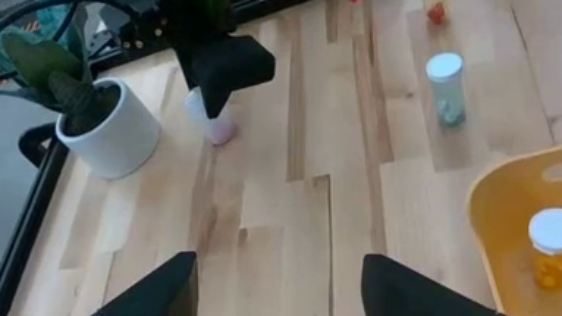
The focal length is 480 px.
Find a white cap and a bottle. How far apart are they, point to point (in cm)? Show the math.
White cap: pixel (555, 227), depth ~ 26.3 cm
Bottle: pixel (445, 65), depth ~ 36.5 cm
Offset across the image ~ 11.8 cm
Depth offset = 36.5 - 26.3 = 10.2 cm
Distance = sqrt(offset across the image**2 + depth offset**2) = sqrt(11.8**2 + 10.2**2) = 15.6 cm
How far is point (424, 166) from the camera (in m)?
0.39
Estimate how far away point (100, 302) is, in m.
0.47
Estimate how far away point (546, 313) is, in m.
0.29
